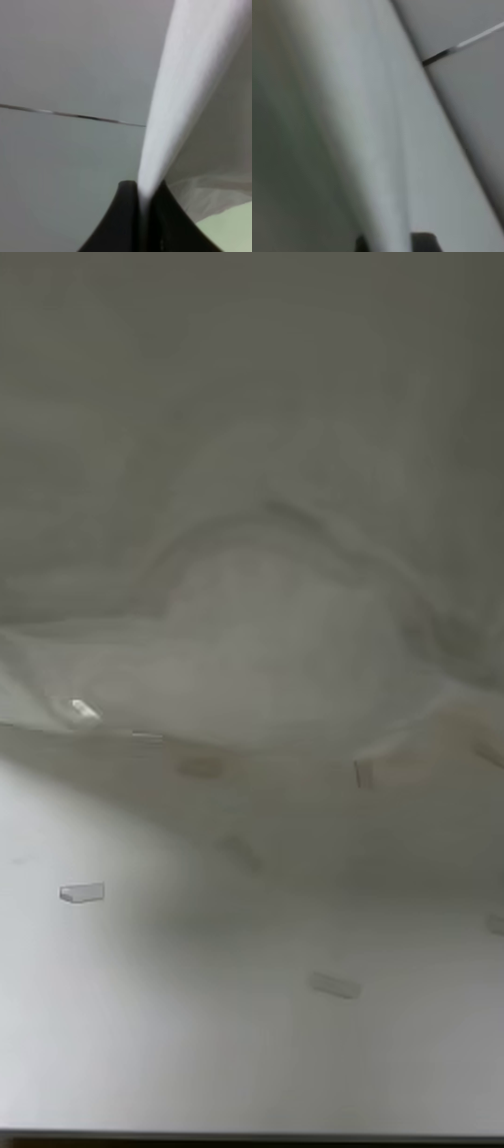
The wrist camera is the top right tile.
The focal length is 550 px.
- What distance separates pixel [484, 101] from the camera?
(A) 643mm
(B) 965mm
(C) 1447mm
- (A)
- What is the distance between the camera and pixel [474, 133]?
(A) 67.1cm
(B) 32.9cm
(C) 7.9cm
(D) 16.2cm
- (A)
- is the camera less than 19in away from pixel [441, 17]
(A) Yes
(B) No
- (B)
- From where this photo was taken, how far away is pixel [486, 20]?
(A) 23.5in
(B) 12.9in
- (A)
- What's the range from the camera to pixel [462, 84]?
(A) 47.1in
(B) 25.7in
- (B)
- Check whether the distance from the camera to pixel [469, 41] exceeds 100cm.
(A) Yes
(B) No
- (B)
